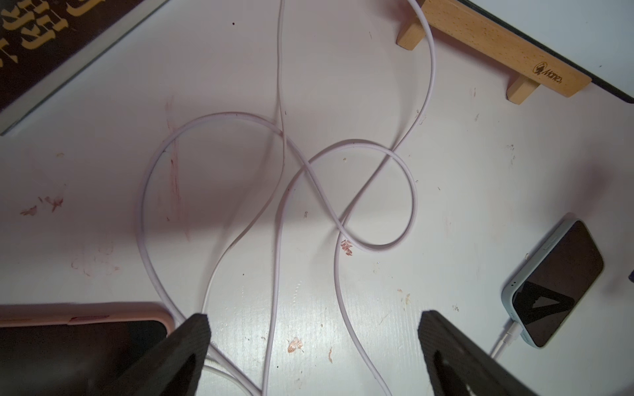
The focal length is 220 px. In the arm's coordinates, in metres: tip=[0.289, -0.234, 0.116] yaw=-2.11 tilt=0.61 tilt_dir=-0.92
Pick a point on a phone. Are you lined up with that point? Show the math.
Phone: at (545, 290)
Going straight down, the gripper lands at: (285, 267)
Offset right in the image: about 0.296 m
Offset up in the image: about -0.037 m
Image right, in the arm's axes = (cos(yaw), sin(yaw)) = (cos(-2.11), sin(-2.11)) = (-0.513, -0.858)
Image up, in the arm's axes = (-sin(yaw), cos(yaw)) = (0.858, -0.513)
Move = offset right * image right + offset up * image up = 0.296 * (-0.513, -0.858) + (-0.037) * (0.858, -0.513) = (-0.184, -0.235) m
New position = tip + move = (0.289, -0.234) + (-0.184, -0.235) = (0.105, -0.469) m
Distance to move = sqrt((-0.184)^2 + (-0.235)^2) = 0.298 m
Lined up (within 0.02 m)? 0.298 >= 0.02, so no
